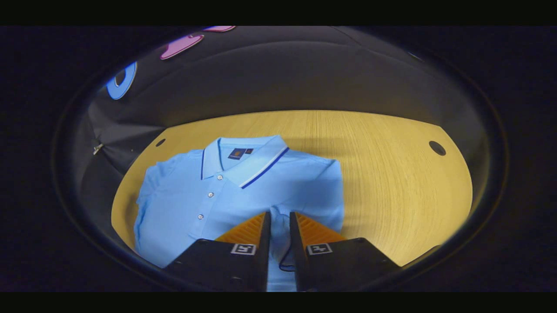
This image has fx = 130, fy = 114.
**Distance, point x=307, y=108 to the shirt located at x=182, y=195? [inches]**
14 inches

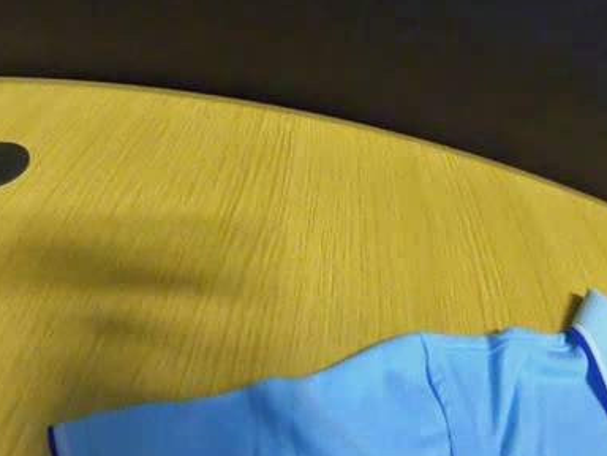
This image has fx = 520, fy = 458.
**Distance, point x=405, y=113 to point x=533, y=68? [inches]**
4 inches

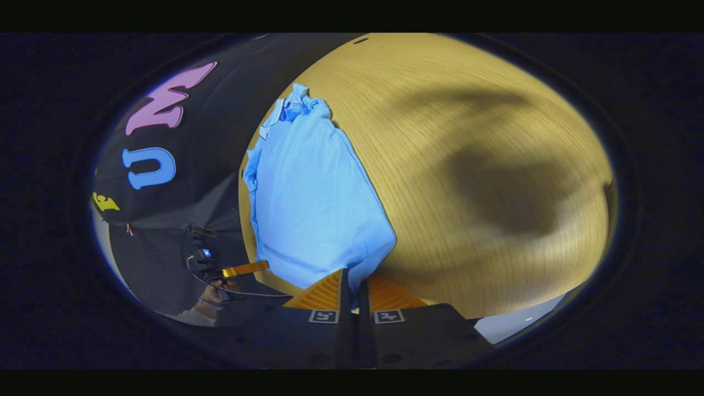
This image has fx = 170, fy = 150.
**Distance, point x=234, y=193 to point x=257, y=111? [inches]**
21 inches

